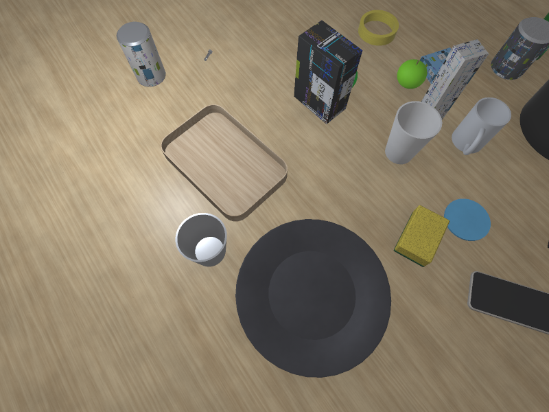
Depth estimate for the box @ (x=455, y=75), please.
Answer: The box @ (x=455, y=75) is at a depth of 24.3 inches.
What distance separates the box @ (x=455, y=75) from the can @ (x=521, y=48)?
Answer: The box @ (x=455, y=75) and the can @ (x=521, y=48) are 10.1 inches apart.
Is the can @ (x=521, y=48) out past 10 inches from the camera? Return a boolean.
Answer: True
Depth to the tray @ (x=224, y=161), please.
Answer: The camera sees the tray @ (x=224, y=161) at a depth of 28.5 inches.
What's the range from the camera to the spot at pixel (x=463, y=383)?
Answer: The spot at pixel (x=463, y=383) lies at roughly 22.4 inches from the camera.
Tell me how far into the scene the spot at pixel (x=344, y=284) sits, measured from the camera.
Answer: The spot at pixel (x=344, y=284) sits 24.6 inches from the camera.
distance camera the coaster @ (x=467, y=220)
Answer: In this image, the depth of the coaster @ (x=467, y=220) is roughly 26.5 inches.
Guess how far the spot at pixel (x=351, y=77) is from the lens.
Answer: The spot at pixel (x=351, y=77) lies at roughly 26.8 inches from the camera.
